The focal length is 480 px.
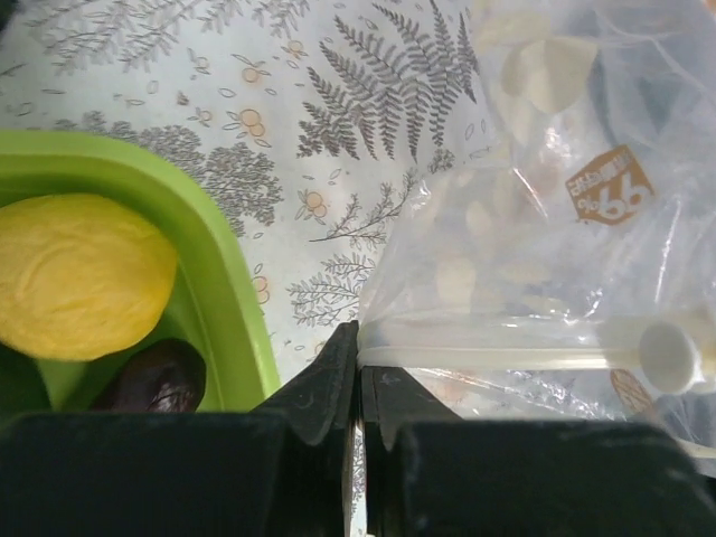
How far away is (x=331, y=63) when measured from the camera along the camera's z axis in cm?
29.6

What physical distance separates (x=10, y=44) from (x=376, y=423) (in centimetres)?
26.3

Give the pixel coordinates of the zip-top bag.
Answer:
[582,213]

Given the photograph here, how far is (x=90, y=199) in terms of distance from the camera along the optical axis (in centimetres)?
19.9

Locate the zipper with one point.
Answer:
(515, 356)

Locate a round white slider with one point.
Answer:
(677, 356)

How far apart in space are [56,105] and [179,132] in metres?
0.058

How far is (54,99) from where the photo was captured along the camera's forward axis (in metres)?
0.237

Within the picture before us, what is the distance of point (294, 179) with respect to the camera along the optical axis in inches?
11.48

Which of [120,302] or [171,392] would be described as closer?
[120,302]

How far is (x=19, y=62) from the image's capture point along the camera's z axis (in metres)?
0.230

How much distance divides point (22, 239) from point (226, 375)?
0.366 feet

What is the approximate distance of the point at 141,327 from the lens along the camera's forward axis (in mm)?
208

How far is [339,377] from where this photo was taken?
97 millimetres

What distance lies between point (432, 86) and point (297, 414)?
0.972 ft

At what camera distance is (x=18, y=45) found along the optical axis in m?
0.230

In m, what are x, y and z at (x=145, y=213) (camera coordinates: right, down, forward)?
(-0.094, -0.025, 0.215)

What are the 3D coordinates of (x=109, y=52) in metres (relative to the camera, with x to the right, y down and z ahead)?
(-0.127, -0.110, 0.246)

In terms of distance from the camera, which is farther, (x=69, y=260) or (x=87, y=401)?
(x=87, y=401)

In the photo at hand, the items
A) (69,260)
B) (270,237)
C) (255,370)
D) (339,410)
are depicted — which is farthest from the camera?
(270,237)
